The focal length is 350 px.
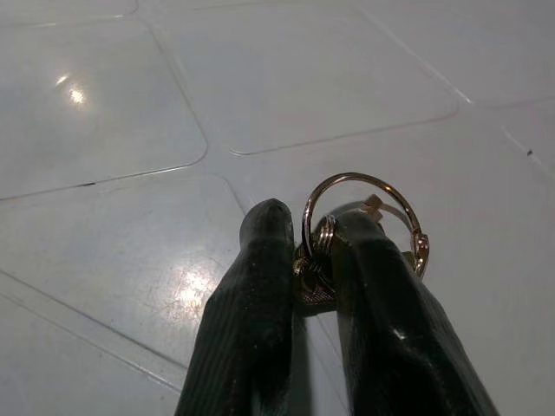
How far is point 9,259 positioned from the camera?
0.351 feet

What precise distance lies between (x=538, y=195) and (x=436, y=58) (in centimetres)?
9.4

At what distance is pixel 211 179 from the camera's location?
129 mm

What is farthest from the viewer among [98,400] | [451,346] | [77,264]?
[77,264]

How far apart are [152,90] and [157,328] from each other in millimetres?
108

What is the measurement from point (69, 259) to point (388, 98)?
14.6 cm

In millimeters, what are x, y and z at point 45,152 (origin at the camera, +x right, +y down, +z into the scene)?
(-88, -21, 132)

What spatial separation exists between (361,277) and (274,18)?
177mm

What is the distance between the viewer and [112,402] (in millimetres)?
86

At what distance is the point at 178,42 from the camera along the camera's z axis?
17.9 centimetres

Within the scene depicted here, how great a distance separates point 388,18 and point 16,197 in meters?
0.211

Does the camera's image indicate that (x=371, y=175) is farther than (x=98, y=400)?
Yes

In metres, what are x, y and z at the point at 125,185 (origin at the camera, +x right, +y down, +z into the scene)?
(-0.055, -0.007, 0.125)

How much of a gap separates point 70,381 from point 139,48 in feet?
0.501

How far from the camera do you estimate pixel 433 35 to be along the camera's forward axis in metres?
0.201

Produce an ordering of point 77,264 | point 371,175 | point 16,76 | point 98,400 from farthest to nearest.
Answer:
point 16,76 → point 371,175 → point 77,264 → point 98,400

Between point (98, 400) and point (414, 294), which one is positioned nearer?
point (414, 294)

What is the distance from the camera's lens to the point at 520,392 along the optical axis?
0.090m

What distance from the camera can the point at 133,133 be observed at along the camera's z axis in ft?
0.461

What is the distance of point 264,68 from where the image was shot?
0.559 feet

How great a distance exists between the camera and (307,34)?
0.191 m

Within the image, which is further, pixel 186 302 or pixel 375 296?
pixel 186 302

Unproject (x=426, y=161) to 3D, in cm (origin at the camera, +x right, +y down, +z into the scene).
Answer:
(6.0, -1.8, 13.9)
